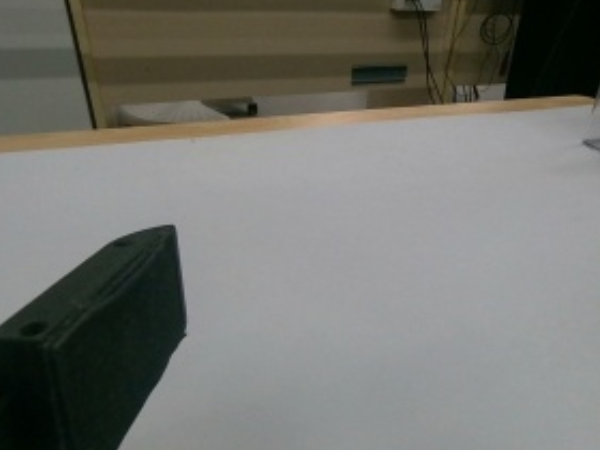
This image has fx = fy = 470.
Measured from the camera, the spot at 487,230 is 304 mm away.
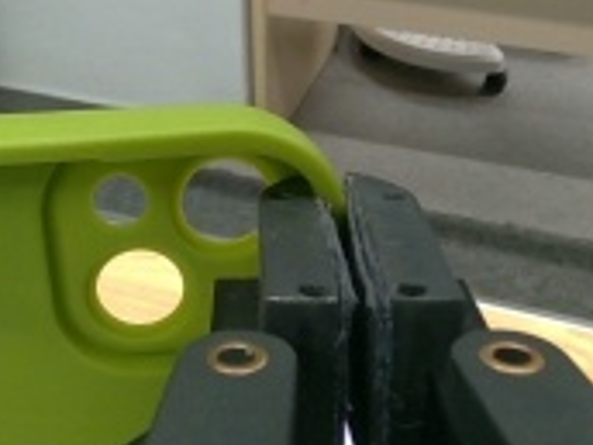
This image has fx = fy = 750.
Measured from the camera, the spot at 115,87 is 1606 mm away.
